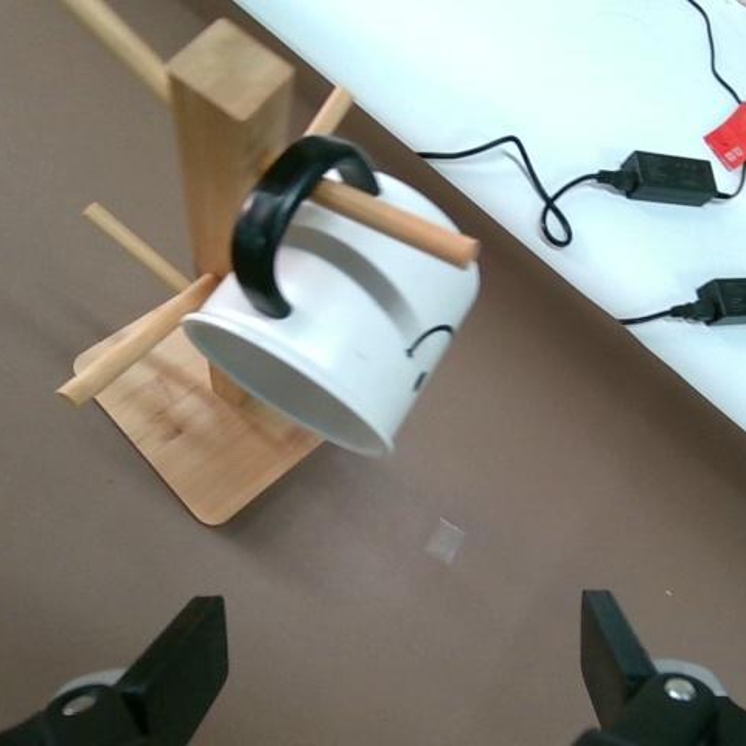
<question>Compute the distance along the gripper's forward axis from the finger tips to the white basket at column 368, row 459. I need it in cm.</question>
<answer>not found</answer>
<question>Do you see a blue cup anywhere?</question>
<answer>no</answer>
